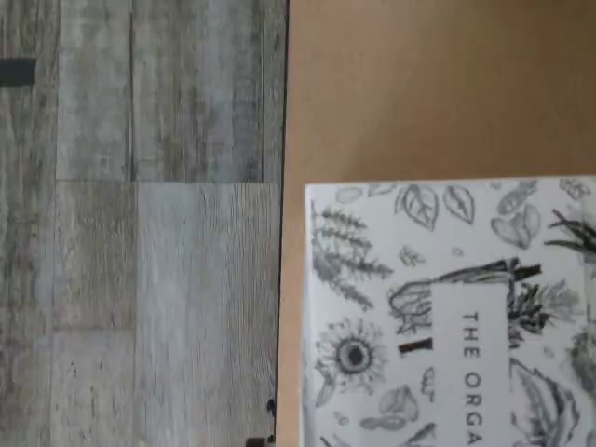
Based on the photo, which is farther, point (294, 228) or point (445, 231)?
point (294, 228)

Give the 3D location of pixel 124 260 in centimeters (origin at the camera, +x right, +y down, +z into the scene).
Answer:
(-12.0, 1.7, 37.1)

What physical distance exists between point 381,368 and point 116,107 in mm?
316

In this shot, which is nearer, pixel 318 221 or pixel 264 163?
pixel 318 221

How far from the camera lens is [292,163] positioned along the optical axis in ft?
0.981

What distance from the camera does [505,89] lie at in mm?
298

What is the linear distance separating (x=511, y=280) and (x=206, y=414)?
299 mm

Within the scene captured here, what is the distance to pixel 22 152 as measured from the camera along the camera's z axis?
0.372 meters

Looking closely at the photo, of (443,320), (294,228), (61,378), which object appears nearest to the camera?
(443,320)

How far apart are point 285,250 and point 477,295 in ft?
0.634

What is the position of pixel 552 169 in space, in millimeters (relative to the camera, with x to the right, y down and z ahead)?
(130, -34, 298)

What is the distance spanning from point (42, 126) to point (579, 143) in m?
0.327

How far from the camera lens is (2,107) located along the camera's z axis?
373 millimetres

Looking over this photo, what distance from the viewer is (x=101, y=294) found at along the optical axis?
0.370 meters

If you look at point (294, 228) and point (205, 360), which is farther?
point (205, 360)

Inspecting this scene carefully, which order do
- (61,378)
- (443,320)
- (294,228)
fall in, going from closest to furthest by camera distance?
1. (443,320)
2. (294,228)
3. (61,378)

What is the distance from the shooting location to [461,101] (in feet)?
0.978

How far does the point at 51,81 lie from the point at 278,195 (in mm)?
167

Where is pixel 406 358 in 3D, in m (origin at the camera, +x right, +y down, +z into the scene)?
(0.020, 0.025, 0.112)

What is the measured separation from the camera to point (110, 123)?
0.373 meters

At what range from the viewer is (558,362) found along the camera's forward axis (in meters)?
0.110

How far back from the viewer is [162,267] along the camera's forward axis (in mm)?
371

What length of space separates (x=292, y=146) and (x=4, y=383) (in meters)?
0.247
